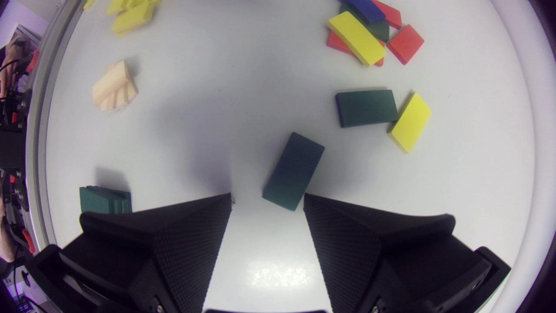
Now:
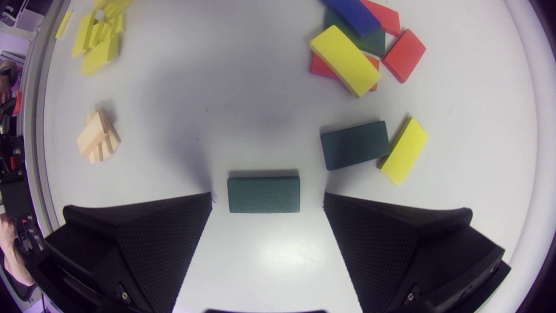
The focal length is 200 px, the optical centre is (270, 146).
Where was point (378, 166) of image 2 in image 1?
[388, 131]
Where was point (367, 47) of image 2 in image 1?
[374, 32]
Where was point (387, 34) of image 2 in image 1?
[391, 26]
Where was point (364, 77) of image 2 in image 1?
[372, 50]
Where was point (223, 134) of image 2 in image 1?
[245, 87]
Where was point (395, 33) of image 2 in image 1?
[397, 26]
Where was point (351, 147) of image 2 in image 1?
[363, 107]
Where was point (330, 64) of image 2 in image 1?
[344, 38]
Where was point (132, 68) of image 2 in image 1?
[164, 31]
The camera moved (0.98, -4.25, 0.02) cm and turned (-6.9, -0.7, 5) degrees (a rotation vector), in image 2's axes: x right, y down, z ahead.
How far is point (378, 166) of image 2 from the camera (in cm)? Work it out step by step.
Match in image 1: (388, 131)
Lens distortion: too large to triangulate
Estimated depth ≈ 11.1 cm
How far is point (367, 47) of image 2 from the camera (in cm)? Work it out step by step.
Match in image 1: (374, 32)
Lens distortion: too large to triangulate
Estimated depth ≈ 10.2 cm
